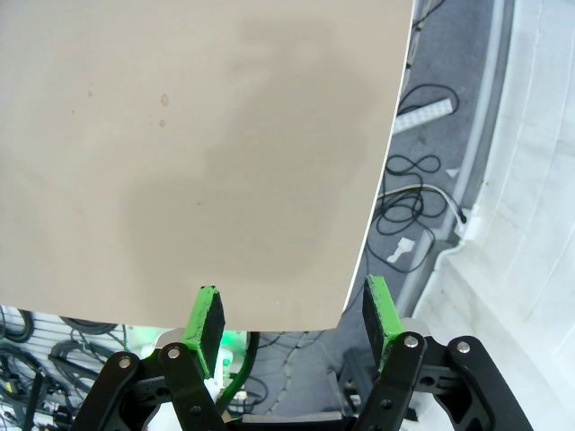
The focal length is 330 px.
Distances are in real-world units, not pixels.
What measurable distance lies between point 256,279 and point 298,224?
85mm

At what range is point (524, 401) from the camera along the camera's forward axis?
0.851 metres

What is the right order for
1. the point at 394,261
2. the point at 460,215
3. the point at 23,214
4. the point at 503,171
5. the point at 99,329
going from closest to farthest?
the point at 23,214 < the point at 99,329 < the point at 503,171 < the point at 460,215 < the point at 394,261

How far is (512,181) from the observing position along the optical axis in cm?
114.1

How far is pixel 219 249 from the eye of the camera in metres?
0.350

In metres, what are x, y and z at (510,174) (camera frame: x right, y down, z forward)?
(0.943, -0.200, 1.147)

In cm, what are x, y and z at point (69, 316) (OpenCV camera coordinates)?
(-30.1, 13.1, 36.6)

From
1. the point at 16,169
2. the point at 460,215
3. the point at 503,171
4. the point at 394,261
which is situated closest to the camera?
the point at 16,169

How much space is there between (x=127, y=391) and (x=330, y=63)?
0.292 m

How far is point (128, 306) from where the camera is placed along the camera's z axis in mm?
370

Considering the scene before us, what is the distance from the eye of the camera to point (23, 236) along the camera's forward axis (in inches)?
11.95

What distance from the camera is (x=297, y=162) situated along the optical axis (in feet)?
1.043

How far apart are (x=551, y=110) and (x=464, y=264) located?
2.669 feet

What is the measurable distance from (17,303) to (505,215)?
1573mm

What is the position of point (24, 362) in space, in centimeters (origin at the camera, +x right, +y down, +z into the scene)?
(-64.6, 34.5, 55.4)

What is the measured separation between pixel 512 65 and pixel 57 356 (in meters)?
1.862

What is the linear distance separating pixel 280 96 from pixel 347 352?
5.838ft

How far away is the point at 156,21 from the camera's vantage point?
235 mm

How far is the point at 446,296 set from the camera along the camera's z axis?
147.1cm

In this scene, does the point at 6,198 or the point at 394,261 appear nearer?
the point at 6,198

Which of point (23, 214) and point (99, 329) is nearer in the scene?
point (23, 214)

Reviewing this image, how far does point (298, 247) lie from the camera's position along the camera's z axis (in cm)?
36.3

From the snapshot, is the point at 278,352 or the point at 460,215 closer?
the point at 460,215
